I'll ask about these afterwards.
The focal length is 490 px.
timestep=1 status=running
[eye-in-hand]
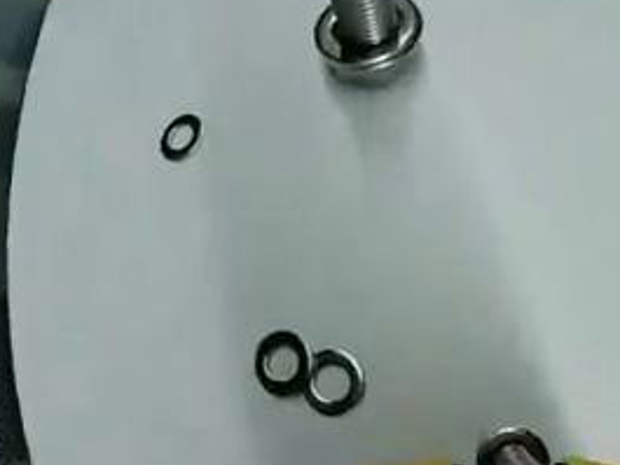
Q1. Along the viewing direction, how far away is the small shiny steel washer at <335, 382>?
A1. Roughly 5.6 inches.

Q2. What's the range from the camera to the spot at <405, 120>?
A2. Roughly 6.4 inches.

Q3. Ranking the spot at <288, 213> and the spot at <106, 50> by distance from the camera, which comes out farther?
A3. The spot at <106, 50>.

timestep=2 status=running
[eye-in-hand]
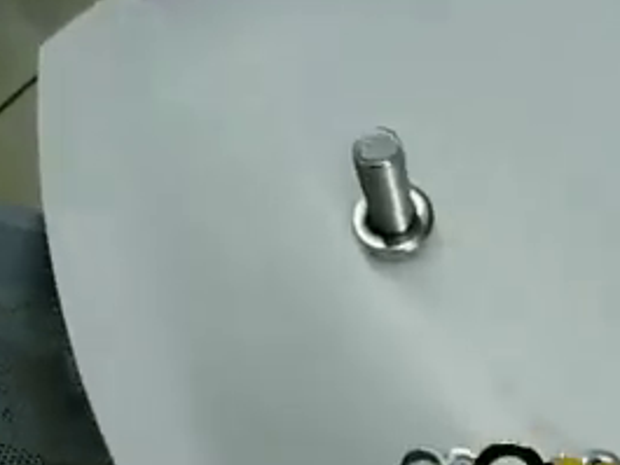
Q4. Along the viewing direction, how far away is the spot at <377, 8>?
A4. Roughly 12.9 inches.

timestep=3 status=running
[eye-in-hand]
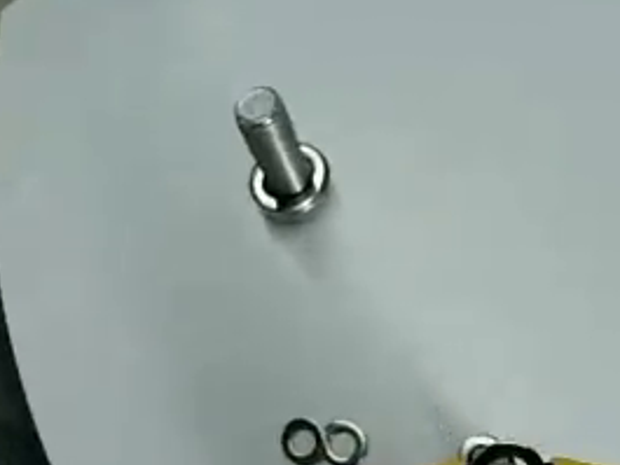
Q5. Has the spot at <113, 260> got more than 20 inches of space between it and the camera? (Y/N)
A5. N.

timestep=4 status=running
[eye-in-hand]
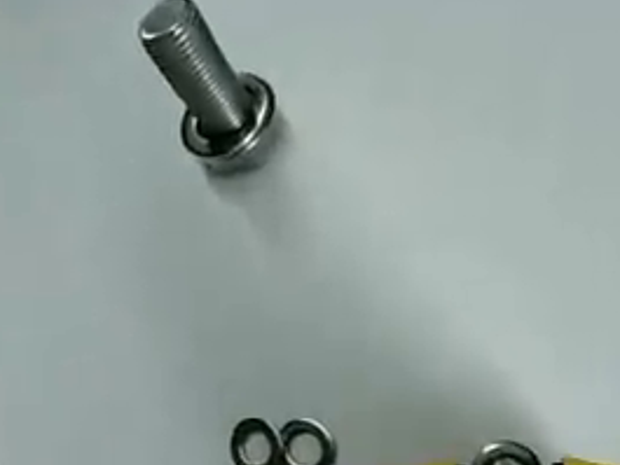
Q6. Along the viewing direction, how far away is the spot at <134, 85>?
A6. Roughly 9.0 inches.

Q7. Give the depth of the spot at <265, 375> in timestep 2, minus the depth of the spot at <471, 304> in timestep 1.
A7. 3.4 inches.

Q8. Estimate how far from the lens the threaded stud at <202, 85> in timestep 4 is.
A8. Roughly 6.1 inches.

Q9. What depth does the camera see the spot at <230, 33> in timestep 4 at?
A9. Roughly 8.7 inches.

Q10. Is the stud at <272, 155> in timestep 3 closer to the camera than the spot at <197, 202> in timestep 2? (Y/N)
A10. Y.

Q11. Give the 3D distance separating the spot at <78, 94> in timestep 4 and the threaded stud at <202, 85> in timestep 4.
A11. Roughly 5.2 inches.

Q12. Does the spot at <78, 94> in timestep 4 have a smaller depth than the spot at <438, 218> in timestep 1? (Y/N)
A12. N.

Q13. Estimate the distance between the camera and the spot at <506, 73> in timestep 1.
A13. Roughly 6.2 inches.

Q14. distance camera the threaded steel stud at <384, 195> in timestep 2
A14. Roughly 7.8 inches.

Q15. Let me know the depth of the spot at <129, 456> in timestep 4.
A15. Roughly 6.4 inches.

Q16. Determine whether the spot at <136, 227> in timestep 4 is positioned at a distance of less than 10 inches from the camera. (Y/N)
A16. Y.

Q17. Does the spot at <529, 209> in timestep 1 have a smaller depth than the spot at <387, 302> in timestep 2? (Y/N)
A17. Y.

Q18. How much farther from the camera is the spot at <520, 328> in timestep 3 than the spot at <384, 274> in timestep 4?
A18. 1.2 inches.

